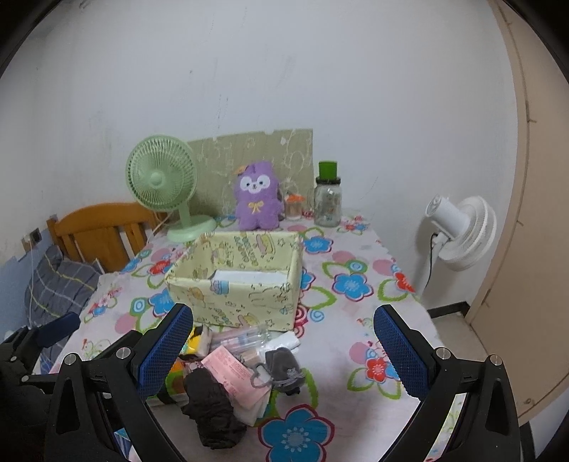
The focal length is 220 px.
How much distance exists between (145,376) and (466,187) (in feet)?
3.55

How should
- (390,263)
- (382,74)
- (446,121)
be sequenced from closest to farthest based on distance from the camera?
1. (390,263)
2. (382,74)
3. (446,121)

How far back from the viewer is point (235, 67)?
51.8 centimetres

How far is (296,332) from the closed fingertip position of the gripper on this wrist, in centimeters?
21.4

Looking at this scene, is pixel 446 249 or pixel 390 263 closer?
pixel 390 263

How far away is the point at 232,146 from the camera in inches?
25.65

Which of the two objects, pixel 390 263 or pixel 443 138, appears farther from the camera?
pixel 443 138

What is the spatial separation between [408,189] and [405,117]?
0.27 metres

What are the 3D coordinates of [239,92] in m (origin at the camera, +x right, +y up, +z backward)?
(-0.135, 0.475, -0.564)

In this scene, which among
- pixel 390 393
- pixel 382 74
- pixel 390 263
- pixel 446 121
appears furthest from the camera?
pixel 446 121

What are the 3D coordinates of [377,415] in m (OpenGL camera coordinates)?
(0.113, -0.205, -0.183)

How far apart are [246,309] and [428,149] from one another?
80.4cm

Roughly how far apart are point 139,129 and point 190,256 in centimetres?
61.8

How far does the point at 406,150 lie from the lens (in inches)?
24.98

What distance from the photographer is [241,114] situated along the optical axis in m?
0.60

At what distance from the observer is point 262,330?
0.961ft

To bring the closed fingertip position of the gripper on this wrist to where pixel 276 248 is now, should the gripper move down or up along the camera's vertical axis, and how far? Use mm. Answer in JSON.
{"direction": "up", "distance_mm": 27}

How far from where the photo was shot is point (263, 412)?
19.7cm

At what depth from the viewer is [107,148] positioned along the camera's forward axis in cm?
61.7

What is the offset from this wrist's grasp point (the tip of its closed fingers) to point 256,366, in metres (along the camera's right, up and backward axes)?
(-0.034, -0.119, -0.116)

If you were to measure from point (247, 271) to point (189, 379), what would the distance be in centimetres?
26.0

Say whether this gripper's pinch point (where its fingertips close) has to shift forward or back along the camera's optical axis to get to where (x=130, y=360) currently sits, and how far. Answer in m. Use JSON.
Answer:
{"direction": "back", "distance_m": 0.071}

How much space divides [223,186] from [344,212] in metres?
0.42

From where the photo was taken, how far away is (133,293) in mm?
402

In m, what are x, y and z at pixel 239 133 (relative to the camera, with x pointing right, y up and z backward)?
(-0.138, 0.353, -0.633)

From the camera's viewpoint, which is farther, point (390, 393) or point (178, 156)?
point (178, 156)

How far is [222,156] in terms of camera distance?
0.67 meters
